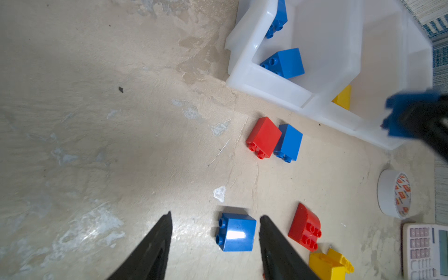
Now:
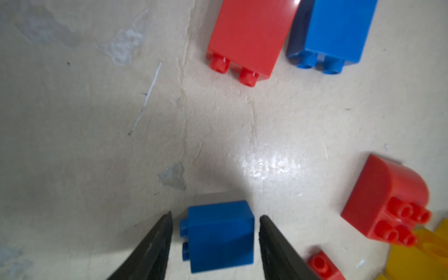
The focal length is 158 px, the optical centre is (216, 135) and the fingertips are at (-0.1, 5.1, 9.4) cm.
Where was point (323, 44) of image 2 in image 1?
[286, 150]
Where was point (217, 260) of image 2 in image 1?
[236, 245]
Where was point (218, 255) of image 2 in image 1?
[238, 241]
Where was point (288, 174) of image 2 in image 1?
[268, 204]
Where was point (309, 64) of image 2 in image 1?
[280, 156]
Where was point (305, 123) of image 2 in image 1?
[276, 180]
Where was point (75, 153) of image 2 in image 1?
[182, 168]
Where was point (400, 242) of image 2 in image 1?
[311, 246]
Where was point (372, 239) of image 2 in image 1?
[301, 244]
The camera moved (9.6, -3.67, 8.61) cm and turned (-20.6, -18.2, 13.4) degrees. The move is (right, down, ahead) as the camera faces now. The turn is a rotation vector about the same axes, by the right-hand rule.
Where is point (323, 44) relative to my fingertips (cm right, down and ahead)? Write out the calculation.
In image 1: (286, 150)
Lens distortion: small
With the camera's turn undone = (286, 150) rotated by (20.6, 18.2, -13.4) degrees = (360, 59)
Disparity in x = 360 - 323 = 37 px
Pixels from centre = 360 - 216 = 144 px
Depth = (focal length * move right - pixels from centre * move ahead) / disparity = (158 * 9.6 - 144 * 8.61) / 37 = (1516.8 - 1239.84) / 37 = 276.96 / 37 = 7.5 cm
Right of the camera: about 5.2 cm
Down from the camera: about -4.1 cm
Offset = (right, down, depth) - fingertips = (5.2, -4.1, 7.5) - (-0.1, 5.1, 9.4) = (5.3, -9.2, -1.9) cm
Would the fingertips close on that exact spot? no
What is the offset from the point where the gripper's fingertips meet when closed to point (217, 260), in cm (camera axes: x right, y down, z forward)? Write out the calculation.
In image 1: (236, 245)
Lens distortion: small
With the camera's turn undone = (236, 245) rotated by (20.6, 18.2, -13.4) degrees = (302, 170)
Disparity in y = 170 - 260 = -90 px
Pixels from centre = 170 - 135 = 35 px
Depth = (focal length * move down - pixels from centre * move ahead) / disparity = (158 * (-3.67) - 35 * 8.61) / (-90) = (-579.86 - 301.35) / (-90) = -881.21 / (-90) = 9.8 cm
Right of the camera: about 0.0 cm
Down from the camera: about 7.3 cm
Offset = (right, down, depth) - fingertips = (0.0, 7.3, 9.8) - (-0.1, 5.1, 9.4) = (0.1, 2.2, 0.4) cm
Would the fingertips close on that exact spot? no
